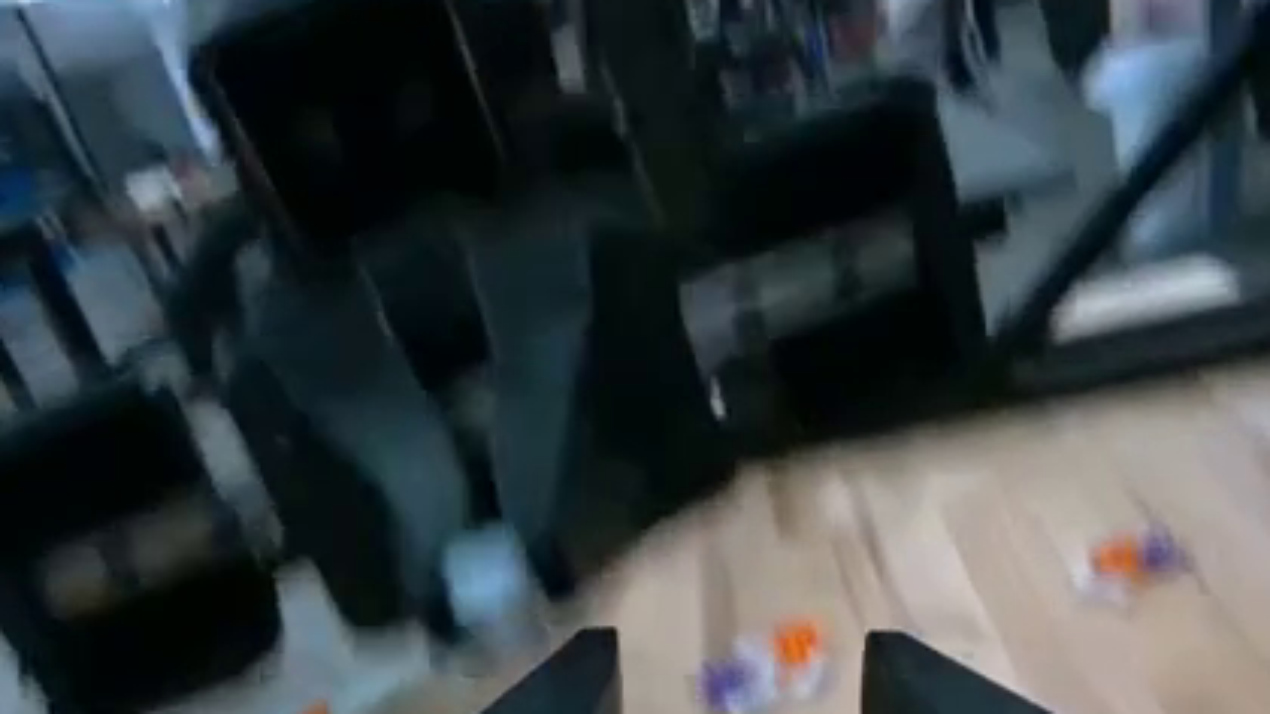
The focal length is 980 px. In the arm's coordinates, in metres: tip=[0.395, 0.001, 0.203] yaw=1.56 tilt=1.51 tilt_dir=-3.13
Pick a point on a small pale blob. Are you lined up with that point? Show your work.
Small pale blob: at (482, 582)
Where the gripper would land, going straight down: below the picture
Offset right in the picture ≈ -0.025 m
Offset up in the picture ≈ 0.000 m
Picture right, in the arm's axes = (cos(yaw), sin(yaw)) = (cos(1.56), sin(1.56)) = (0.011, 1.000)
Picture up, in the arm's axes = (-sin(yaw), cos(yaw)) = (-1.000, 0.011)
Move = offset right * picture right + offset up * picture up = -0.025 * (0.011, 1.000) + 0.000 * (-1.000, 0.011) = (0.000, -0.025) m
Goal = tip + move = (0.395, 0.001) + (0.000, -0.025) = (0.395, -0.024) m
Distance to move = sqrt(0.000^2 + (-0.025)^2) = 0.025 m
Lined up (within 0.02 m)? 0.025 >= 0.02, so no
